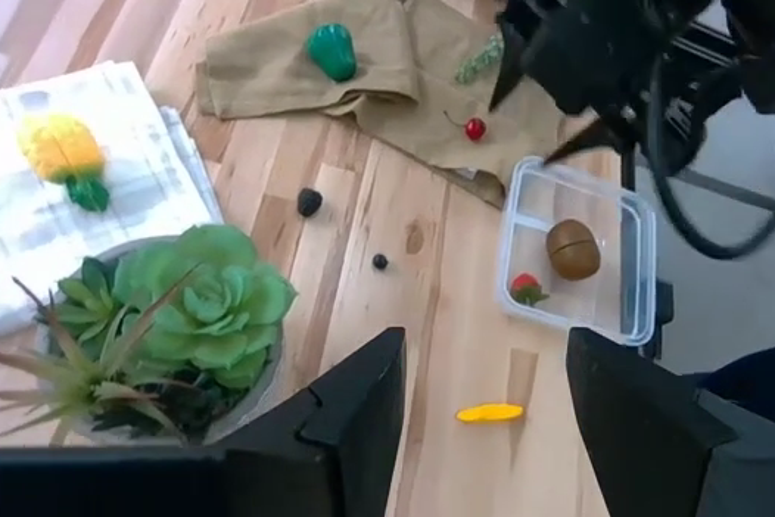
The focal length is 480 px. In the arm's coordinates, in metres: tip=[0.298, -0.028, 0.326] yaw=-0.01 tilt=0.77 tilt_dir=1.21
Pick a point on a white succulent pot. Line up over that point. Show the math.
White succulent pot: at (251, 399)
Going straight down, the gripper lands at: (341, 425)
Gap right in the image ≈ -0.067 m
Gap up in the image ≈ 0.007 m
Image right, in the arm's axes = (cos(yaw), sin(yaw)) = (cos(-0.01), sin(-0.01)) = (1.000, -0.010)
Image up, in the arm's axes = (-sin(yaw), cos(yaw)) = (0.010, 1.000)
Move = gap right × image right + gap up × image up = -0.067 × (1.000, -0.010) + 0.007 × (0.010, 1.000) = (-0.067, 0.008) m
New position = tip + move = (0.298, -0.028) + (-0.067, 0.008) = (0.231, -0.020) m
Distance to move = √((-0.067)² + 0.008²) = 0.067 m
Lined up already (within 0.02 m)? 0.067 ≥ 0.02, so no
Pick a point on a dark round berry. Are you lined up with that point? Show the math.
Dark round berry: at (310, 198)
Going straight down, the gripper lands at: (341, 425)
Gap right in the image ≈ -0.047 m
Gap up in the image ≈ 0.204 m
Image right, in the arm's axes = (cos(yaw), sin(yaw)) = (cos(-0.01), sin(-0.01)) = (1.000, -0.010)
Image up, in the arm's axes = (-sin(yaw), cos(yaw)) = (0.010, 1.000)
Move = gap right × image right + gap up × image up = -0.047 × (1.000, -0.010) + 0.204 × (0.010, 1.000) = (-0.045, 0.204) m
New position = tip + move = (0.298, -0.028) + (-0.045, 0.204) = (0.253, 0.176) m
Distance to move = √((-0.045)² + 0.204²) = 0.209 m
Lined up (within 0.02 m)? 0.209 ≥ 0.02, so no
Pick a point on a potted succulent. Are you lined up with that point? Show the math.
Potted succulent: at (152, 366)
Going straight down, the gripper lands at: (341, 425)
Gap right in the image ≈ -0.114 m
Gap up in the image ≈ 0.020 m
Image right, in the arm's axes = (cos(yaw), sin(yaw)) = (cos(-0.01), sin(-0.01)) = (1.000, -0.010)
Image up, in the arm's axes = (-sin(yaw), cos(yaw)) = (0.010, 1.000)
Move = gap right × image right + gap up × image up = -0.114 × (1.000, -0.010) + 0.020 × (0.010, 1.000) = (-0.114, 0.021) m
New position = tip + move = (0.298, -0.028) + (-0.114, 0.021) = (0.184, -0.007) m
Distance to move = √((-0.114)² + 0.021²) = 0.116 m
Lined up (within 0.02 m)? 0.116 ≥ 0.02, so no
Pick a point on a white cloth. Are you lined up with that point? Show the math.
White cloth: at (39, 233)
Going straight down, the gripper lands at: (341, 425)
Gap right in the image ≈ -0.245 m
Gap up in the image ≈ 0.138 m
Image right, in the arm's axes = (cos(yaw), sin(yaw)) = (cos(-0.01), sin(-0.01)) = (1.000, -0.010)
Image up, in the arm's axes = (-sin(yaw), cos(yaw)) = (0.010, 1.000)
Move = gap right × image right + gap up × image up = -0.245 × (1.000, -0.010) + 0.138 × (0.010, 1.000) = (-0.244, 0.140) m
New position = tip + move = (0.298, -0.028) + (-0.244, 0.140) = (0.054, 0.112) m
Distance to move = √((-0.244)² + 0.140²) = 0.281 m
Lined up (within 0.02 m)? 0.281 ≥ 0.02, so no
